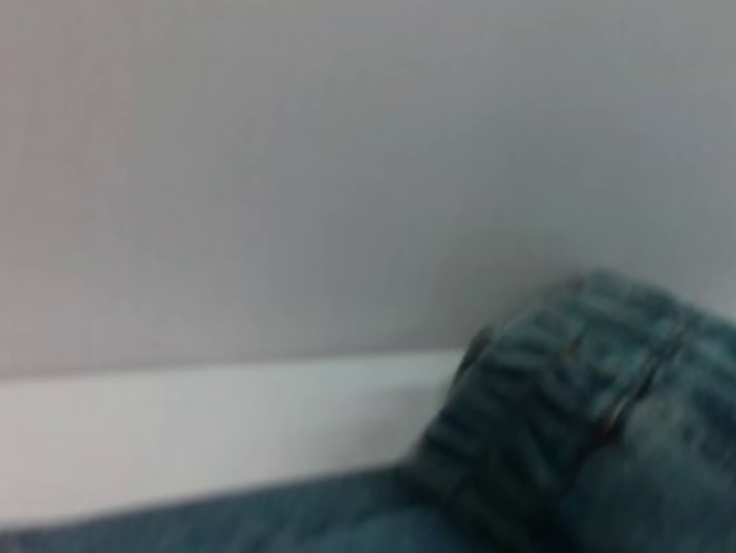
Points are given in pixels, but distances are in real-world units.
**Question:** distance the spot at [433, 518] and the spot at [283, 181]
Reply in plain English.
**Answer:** In the real scene, the spot at [433, 518] and the spot at [283, 181] are separated by 11.2 cm, point to point.

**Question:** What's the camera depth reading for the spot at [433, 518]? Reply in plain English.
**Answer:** The spot at [433, 518] is at a depth of 29.6 cm.

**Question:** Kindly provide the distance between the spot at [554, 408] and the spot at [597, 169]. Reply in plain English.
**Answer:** The direct distance between the spot at [554, 408] and the spot at [597, 169] works out to 11.6 cm.

